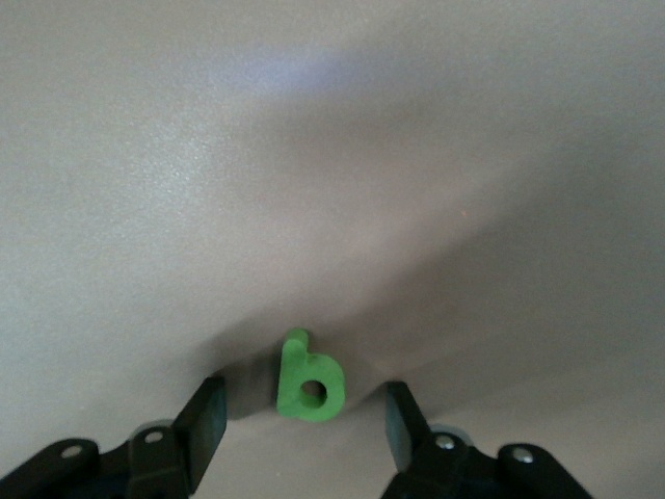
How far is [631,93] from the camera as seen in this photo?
0.400 ft

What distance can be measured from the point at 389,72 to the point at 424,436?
0.356ft

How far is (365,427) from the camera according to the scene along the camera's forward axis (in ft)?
0.515

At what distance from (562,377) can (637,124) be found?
9.0 centimetres

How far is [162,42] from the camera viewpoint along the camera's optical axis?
125 mm

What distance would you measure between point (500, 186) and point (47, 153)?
0.502 feet

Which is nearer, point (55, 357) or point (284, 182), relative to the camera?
point (284, 182)

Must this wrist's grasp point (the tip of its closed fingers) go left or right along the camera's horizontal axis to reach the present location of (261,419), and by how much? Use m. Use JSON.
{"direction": "left", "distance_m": 0.018}

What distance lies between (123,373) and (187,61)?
11.8 centimetres

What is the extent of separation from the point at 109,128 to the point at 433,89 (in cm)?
10.7

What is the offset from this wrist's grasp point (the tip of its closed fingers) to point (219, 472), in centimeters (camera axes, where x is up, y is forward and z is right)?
(-3.2, 0.2, -3.7)

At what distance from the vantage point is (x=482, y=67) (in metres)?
0.122

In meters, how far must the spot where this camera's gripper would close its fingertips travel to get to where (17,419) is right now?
0.120

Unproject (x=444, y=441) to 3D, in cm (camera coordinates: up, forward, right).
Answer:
(-5.3, 11.0, 3.0)

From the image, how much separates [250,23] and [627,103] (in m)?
0.118

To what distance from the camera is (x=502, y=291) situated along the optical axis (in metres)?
0.140

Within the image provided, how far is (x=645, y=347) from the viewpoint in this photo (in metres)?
0.143

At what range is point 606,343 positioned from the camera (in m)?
0.143

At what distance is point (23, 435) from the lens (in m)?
0.166

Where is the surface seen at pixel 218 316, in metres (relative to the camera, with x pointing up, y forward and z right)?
(-0.024, 0.148, -0.043)

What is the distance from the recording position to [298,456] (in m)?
0.162

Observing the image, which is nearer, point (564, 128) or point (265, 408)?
point (564, 128)

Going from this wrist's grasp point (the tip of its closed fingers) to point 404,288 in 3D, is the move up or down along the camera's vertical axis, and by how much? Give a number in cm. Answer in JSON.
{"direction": "up", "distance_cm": 4.7}

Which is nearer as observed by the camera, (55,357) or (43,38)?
(43,38)

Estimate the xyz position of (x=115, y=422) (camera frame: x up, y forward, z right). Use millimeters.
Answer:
(-70, 162, -89)
